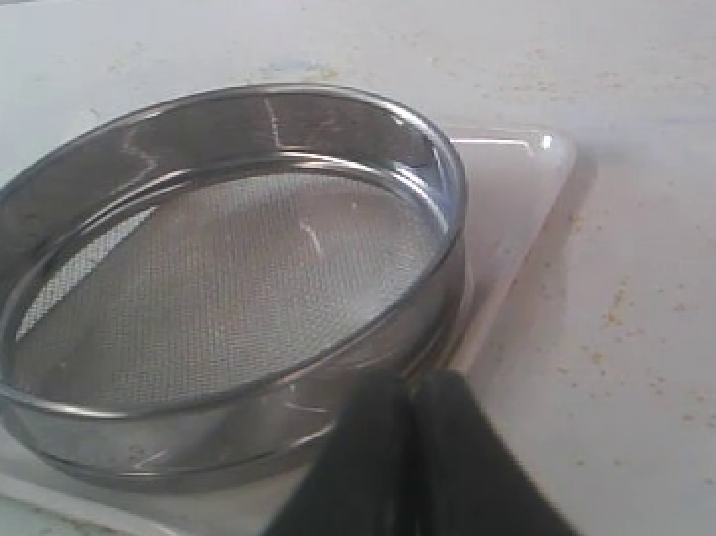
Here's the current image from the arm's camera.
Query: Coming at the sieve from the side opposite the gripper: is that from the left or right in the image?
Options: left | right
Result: left
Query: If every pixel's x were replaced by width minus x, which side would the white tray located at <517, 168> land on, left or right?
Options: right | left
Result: left
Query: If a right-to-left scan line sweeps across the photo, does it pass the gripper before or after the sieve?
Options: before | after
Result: before
